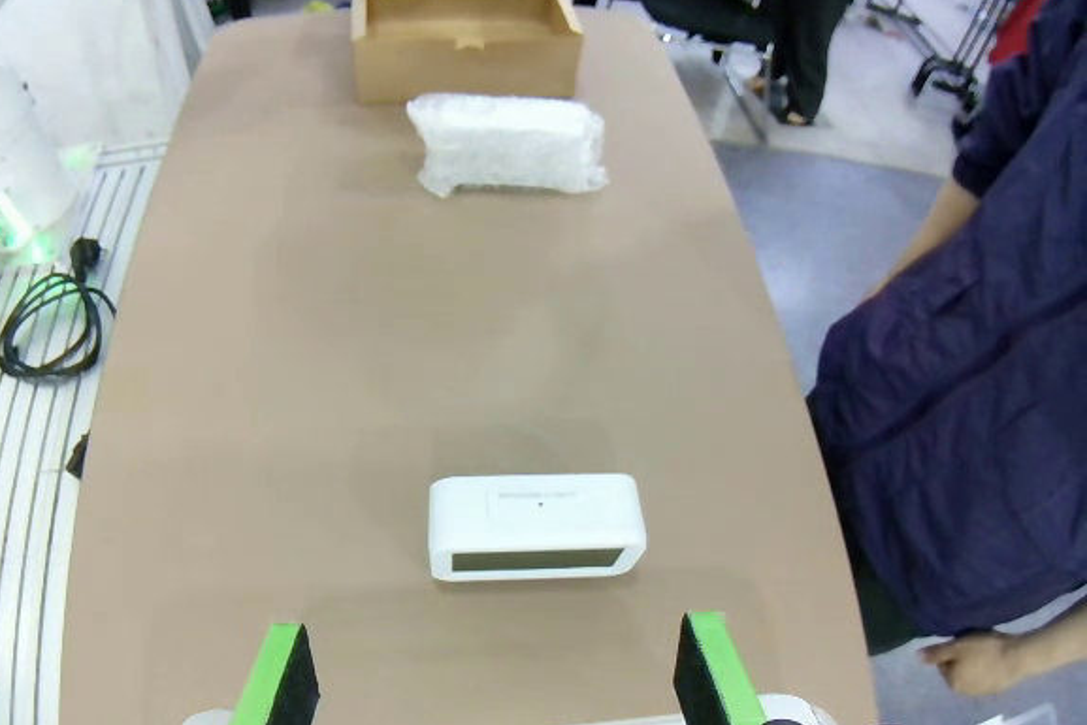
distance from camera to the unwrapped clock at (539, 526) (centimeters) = 41
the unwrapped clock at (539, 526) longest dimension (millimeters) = 132
